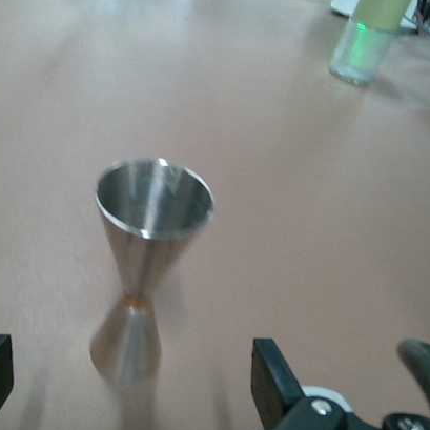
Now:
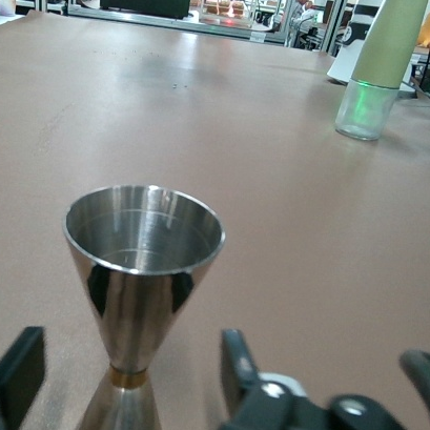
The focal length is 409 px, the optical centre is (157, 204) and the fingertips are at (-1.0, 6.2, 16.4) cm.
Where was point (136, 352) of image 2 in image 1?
[143, 284]
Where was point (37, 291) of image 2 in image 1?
[54, 228]
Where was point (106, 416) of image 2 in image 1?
[118, 329]
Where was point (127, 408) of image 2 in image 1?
[135, 322]
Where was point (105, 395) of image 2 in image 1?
[118, 313]
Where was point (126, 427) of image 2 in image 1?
[134, 337]
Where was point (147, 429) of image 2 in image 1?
[149, 338]
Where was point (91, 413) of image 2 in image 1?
[106, 326]
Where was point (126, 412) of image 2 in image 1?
[134, 326]
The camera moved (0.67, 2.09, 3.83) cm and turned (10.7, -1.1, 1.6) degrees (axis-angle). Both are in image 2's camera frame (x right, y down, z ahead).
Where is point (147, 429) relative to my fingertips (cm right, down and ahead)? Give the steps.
In image 1: (149, 338)
Lens distortion: small
Corrected for the turn = (149, 338) rotated by (-10.7, 1.1, -1.6) degrees = (162, 429)
Parallax in x = 162 − 147 = 15 px
Pixels from centre = 162 − 157 = 5 px
Depth = (focal length × move right − pixels from centre × move ahead) / parallax = (409 × 0.67 − 5 × 3.83) / 15 = (274.03 − 19.15) / 15 = 254.88 / 15 = 17.0 cm
Right of the camera = (x − centre x) × depth / focal length = (147 − 157) × 17.0 / 409 = -0.4 cm
Down from the camera = (y − centre y) × depth / focal length = (429 − 204) × 17.0 / 409 = 9.4 cm
From the fingertips = (right, down, depth) − fingertips = (-0.4, 9.4, 17.0) − (-1.0, 6.2, 16.4) = (0.6, 3.2, 0.6) cm
Between the fingers? no
